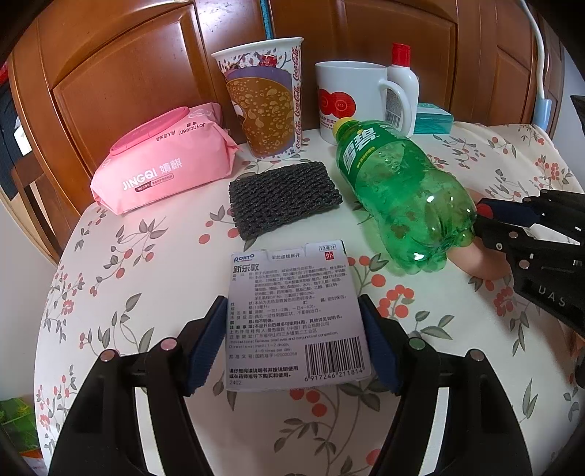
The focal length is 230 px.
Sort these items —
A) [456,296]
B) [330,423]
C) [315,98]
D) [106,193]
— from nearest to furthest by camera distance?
[330,423], [456,296], [106,193], [315,98]

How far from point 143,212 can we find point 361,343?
0.244m

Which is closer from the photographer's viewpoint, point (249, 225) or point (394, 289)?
point (394, 289)

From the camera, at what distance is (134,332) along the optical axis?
12.6cm

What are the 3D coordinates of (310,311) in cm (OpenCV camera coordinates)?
(1.0, 3.3, 10.5)

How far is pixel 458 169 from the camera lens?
0.196 metres

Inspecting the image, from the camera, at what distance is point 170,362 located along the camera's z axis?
6.4 centimetres

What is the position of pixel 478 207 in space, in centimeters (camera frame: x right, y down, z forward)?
(14.9, -2.8, 13.0)

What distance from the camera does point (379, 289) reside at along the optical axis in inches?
5.04

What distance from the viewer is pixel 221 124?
0.243 metres

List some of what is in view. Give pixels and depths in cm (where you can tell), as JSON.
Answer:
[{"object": "pink wipes pack", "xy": [165, 168], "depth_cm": 18.9}, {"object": "white medicine card", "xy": [293, 319], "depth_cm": 10.4}, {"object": "wooden cupboard doors", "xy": [128, 73]}, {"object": "empty green bottle", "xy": [398, 198], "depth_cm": 10.7}]

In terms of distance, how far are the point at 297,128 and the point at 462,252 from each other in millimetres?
192

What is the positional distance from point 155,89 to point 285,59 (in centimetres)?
17.0

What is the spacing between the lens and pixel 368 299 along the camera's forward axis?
106 millimetres

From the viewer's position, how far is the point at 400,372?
63mm

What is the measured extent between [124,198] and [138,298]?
0.120 metres

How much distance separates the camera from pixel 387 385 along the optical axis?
0.214ft

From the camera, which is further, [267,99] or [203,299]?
[267,99]
